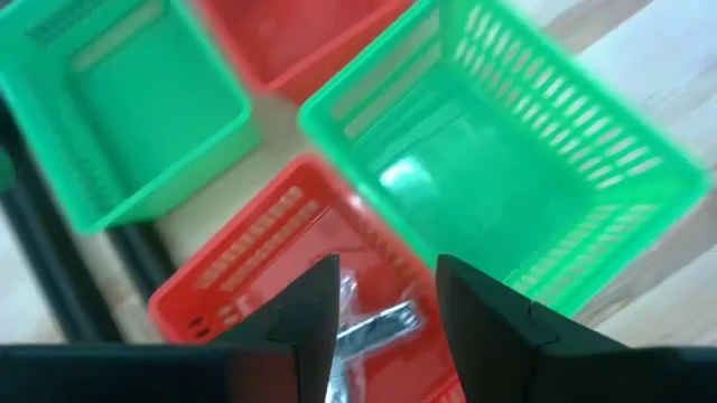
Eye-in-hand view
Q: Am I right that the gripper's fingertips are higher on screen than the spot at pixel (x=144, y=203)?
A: No.
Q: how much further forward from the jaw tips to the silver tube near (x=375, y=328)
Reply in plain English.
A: Counting only the direction the gripper points, the silver tube near (x=375, y=328) is ahead of the jaw tips by 7.4 cm.
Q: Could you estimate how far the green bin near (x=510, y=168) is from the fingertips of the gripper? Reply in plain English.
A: The green bin near (x=510, y=168) lies roughly 14.1 cm from the fingertips.
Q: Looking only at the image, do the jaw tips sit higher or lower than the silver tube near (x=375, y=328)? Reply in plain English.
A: In the image, the jaw tips appear higher than the silver tube near (x=375, y=328).
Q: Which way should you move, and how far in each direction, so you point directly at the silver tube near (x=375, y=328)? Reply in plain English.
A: Lining the jaws up with the silver tube near (x=375, y=328) requires a translation of 0.2 cm left and 8.1 cm down.
